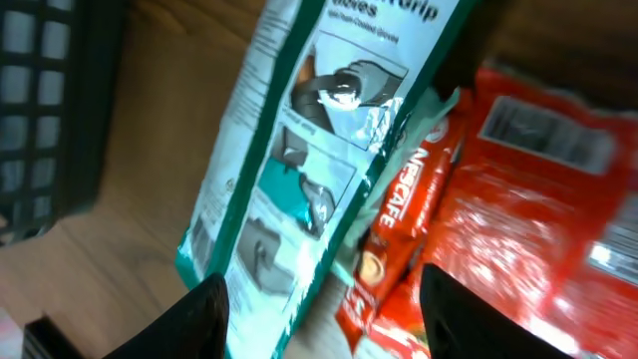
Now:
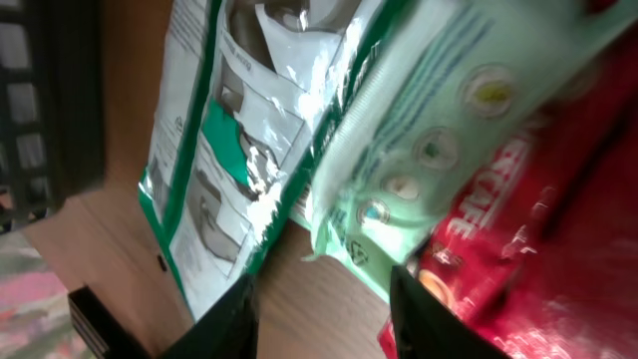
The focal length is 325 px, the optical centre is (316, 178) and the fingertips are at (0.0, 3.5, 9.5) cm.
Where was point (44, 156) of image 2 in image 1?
[52, 177]
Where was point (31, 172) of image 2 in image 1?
[37, 191]
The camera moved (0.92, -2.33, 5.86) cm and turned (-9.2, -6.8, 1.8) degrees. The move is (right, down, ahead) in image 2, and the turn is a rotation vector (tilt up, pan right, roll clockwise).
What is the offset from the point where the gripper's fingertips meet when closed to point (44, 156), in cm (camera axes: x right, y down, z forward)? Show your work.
Same point in image 1: (52, 177)
Lens distortion: small
Corrected for the turn = (52, 177) rotated by (9.2, 6.8, -1.8) degrees = (108, 134)
Shift in x = 108 − 44 = 64 px
Pixels from centre = 108 − 316 = -208 px
Depth = (focal length × move right − pixels from centre × move ahead) / shift = (325 × 0.92 − (-208) × 5.86) / 64 = (299 − (-1218.88)) / 64 = 1517.88 / 64 = 23.7 cm
Right of the camera ≈ -20.1 cm
Down from the camera ≈ -1.6 cm
Offset = (right, down, depth) − fingertips = (-20.1, -1.6, 23.7) − (0.0, 3.5, 9.5) = (-20.1, -5.1, 14.2) cm
If I closed now, would that point be between the fingertips? no
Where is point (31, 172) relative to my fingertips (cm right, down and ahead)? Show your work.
Same point in image 1: (37, 191)
Lens distortion: small
Corrected for the turn = (37, 191) rotated by (9.2, 6.8, -1.8) degrees = (97, 147)
Shift in x = 97 − 31 = 66 px
Pixels from centre = 97 − 316 = -219 px
Depth = (focal length × move right − pixels from centre × move ahead) / shift = (325 × 0.92 − (-219) × 5.86) / 66 = (299 − (-1283.34)) / 66 = 1582.34 / 66 = 24.0 cm
Right of the camera ≈ -21.4 cm
Down from the camera ≈ -0.5 cm
Offset = (right, down, depth) − fingertips = (-21.4, -0.5, 24.0) − (0.0, 3.5, 9.5) = (-21.4, -4.0, 14.5) cm
If I closed now, would that point be between the fingertips? no
